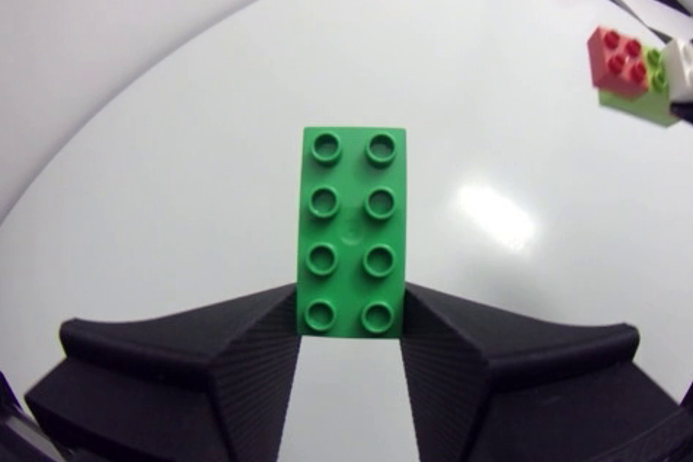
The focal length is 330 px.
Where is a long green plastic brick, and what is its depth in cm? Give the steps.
Position in the image: (351, 233)
Opposite edges: (349, 337), (354, 128)
Span in the image = sqrt((354 - 349)**2 + (337 - 128)**2) = 209 px
True span ~ 6.2 cm
Distance from the camera = focal length * true span / span in the image = 330 * 6.2 / 209 = 9.8 cm
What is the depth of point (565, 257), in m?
0.252
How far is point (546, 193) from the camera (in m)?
0.284
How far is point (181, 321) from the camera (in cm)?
5.6
